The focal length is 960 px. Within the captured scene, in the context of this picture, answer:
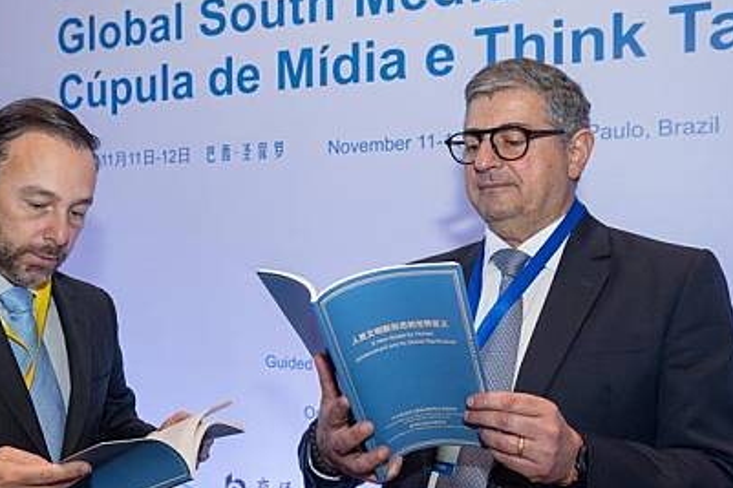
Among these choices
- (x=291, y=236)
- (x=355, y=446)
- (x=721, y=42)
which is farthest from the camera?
(x=291, y=236)

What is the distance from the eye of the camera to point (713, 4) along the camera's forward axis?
2.45 meters

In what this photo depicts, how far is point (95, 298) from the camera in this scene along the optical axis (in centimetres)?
194

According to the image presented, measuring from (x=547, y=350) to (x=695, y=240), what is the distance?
103 cm

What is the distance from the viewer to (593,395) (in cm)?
161

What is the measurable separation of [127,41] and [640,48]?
1.67 m

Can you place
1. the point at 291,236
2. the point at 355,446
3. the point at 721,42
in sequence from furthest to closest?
the point at 291,236 > the point at 721,42 > the point at 355,446

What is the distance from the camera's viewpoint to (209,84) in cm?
308

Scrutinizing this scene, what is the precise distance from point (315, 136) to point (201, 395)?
0.92 m

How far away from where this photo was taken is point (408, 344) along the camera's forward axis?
1.34 metres

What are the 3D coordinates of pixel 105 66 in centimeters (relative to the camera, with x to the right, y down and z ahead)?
(-90, -61, 325)

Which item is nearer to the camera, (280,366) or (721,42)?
(721,42)

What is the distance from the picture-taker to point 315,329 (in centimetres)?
145

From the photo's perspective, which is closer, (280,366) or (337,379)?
(337,379)

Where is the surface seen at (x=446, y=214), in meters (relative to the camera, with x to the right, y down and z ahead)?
(0.23, -0.08, 2.75)

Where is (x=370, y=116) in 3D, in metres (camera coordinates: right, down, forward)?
(0.01, -0.38, 2.83)

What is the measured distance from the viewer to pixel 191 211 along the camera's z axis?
10.2 ft

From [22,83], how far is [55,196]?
1.99 metres

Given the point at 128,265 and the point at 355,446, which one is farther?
the point at 128,265

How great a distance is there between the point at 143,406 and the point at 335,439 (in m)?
1.84

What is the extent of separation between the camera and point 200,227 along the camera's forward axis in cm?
309

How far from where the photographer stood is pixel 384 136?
2819 mm

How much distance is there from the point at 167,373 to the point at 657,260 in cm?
191
